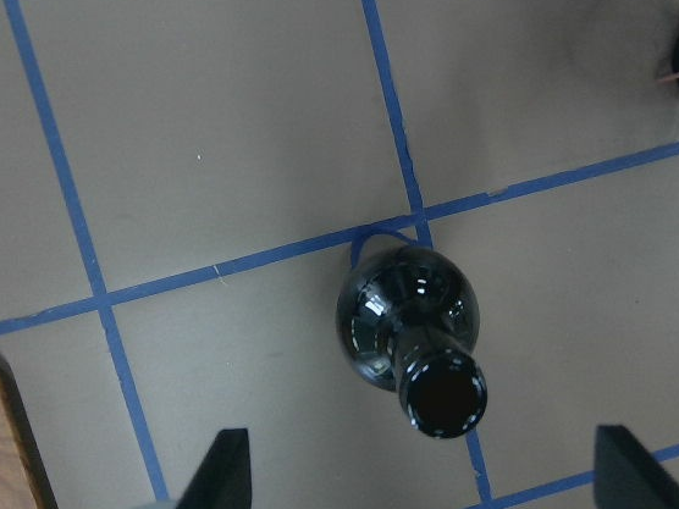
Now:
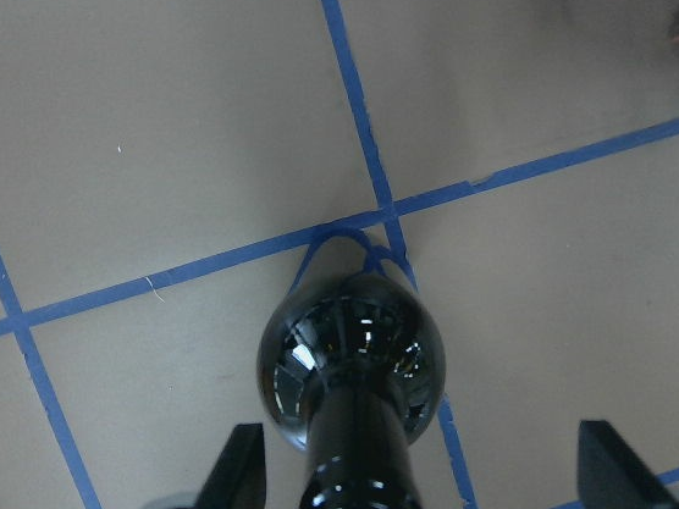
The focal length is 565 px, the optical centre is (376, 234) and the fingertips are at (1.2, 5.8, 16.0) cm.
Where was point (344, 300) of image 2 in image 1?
[402, 266]
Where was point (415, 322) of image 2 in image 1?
[459, 285]
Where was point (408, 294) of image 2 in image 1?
[452, 264]
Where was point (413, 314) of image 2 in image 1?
[457, 280]
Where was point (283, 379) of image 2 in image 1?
[359, 325]
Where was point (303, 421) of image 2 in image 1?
[379, 353]
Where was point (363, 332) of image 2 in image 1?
[419, 288]
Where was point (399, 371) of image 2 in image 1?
[451, 314]
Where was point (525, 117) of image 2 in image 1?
[535, 141]
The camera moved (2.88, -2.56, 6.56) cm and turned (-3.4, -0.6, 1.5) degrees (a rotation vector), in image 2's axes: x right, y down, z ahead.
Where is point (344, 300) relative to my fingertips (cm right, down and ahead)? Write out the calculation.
Same point in image 1: (402, 266)
Lens distortion: small
Corrected for the turn = (402, 266) rotated by (3.4, 0.6, -1.5) degrees = (408, 232)
Parallax in y = 232 − 300 = -68 px
Pixels from centre = 232 − 234 = -2 px
Depth = (focal length × move down − pixels from centre × move ahead) / parallax = (565 × (-2.56) − (-2) × 6.56) / (-68) = (-1446.4 − (-13.12)) / (-68) = -1433.28 / (-68) = 21.1 cm
Right of the camera = (x − centre x) × depth / focal length = (344 − 376) × 21.1 / 565 = -1.2 cm
Down from the camera = (y − centre y) × depth / focal length = (300 − 234) × 21.1 / 565 = 2.5 cm
Offset = (right, down, depth) − fingertips = (-1.2, 2.5, 21.1) − (1.2, 5.8, 16.0) = (-2.4, -3.3, 5.1) cm
Between the fingers? no
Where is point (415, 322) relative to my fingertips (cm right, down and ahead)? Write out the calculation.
Same point in image 1: (459, 285)
Lens distortion: small
Corrected for the turn = (459, 285) rotated by (3.4, 0.6, -1.5) degrees = (466, 249)
Parallax in y = 249 − 322 = -73 px
Pixels from centre = 249 − 234 = 15 px
Depth = (focal length × move down − pixels from centre × move ahead) / parallax = (565 × (-2.56) − 15 × 6.56) / (-73) = (-1446.4 − 98.4) / (-73) = -1544.8 / (-73) = 21.2 cm
Right of the camera = (x − centre x) × depth / focal length = (415 − 376) × 21.2 / 565 = 1.5 cm
Down from the camera = (y − centre y) × depth / focal length = (322 − 234) × 21.2 / 565 = 3.3 cm
Offset = (right, down, depth) − fingertips = (1.5, 3.3, 21.2) − (1.2, 5.8, 16.0) = (0.3, -2.5, 5.2) cm
Between the fingers? no
